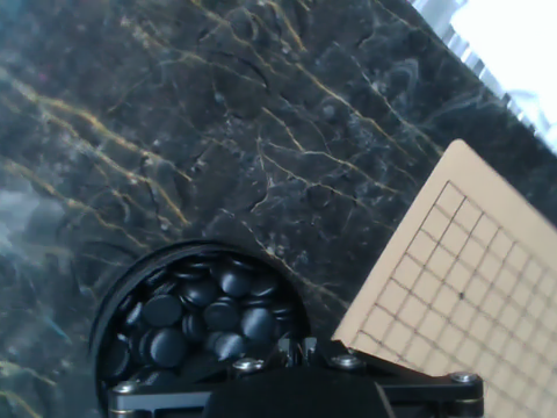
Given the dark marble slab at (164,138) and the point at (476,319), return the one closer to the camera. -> The dark marble slab at (164,138)
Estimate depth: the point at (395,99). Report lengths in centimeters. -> 40.1 cm
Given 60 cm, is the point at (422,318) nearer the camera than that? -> Yes
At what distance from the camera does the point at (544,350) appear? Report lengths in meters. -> 0.471 m
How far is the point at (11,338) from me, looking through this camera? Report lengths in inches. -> 12.4 in
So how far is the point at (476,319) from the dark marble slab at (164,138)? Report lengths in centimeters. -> 29.7 cm
